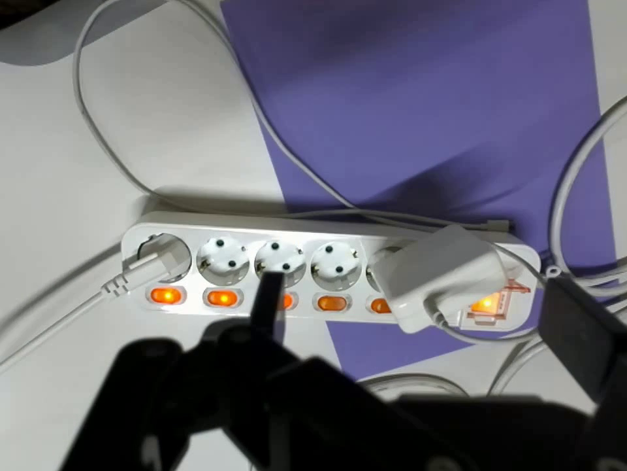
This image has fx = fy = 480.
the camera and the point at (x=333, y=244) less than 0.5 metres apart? yes
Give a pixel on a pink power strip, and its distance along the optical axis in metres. This photo doesn't show any pink power strip.
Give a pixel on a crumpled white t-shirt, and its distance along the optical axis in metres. I don't see any crumpled white t-shirt in this image.
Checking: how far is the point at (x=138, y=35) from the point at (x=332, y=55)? 0.139 metres
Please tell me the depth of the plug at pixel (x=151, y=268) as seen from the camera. 0.334 metres
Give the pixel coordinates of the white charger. (x=441, y=271)
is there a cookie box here no
